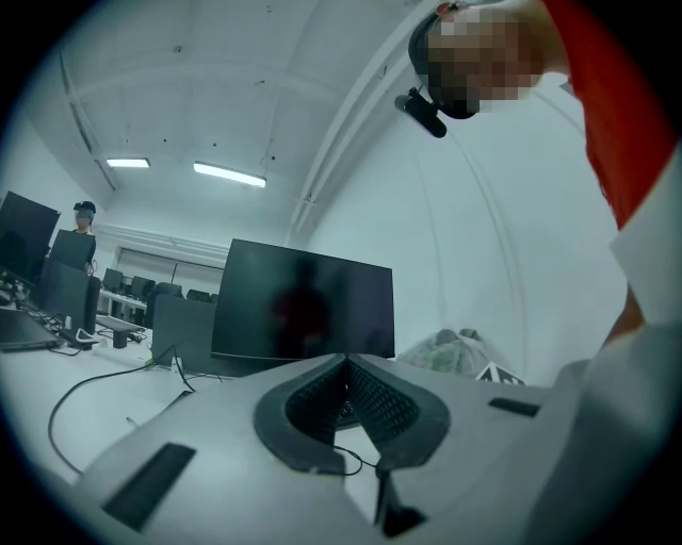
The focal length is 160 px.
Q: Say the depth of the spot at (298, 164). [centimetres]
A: Roughly 245.9 centimetres from the viewpoint.
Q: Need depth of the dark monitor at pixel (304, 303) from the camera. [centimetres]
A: Estimated at 49.7 centimetres.
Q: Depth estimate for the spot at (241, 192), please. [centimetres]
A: Its depth is about 273.0 centimetres.
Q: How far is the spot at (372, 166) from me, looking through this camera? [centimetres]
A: About 147.7 centimetres.
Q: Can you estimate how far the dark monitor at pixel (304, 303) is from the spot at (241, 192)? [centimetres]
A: roughly 339.1 centimetres
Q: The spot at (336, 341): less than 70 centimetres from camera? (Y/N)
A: Y
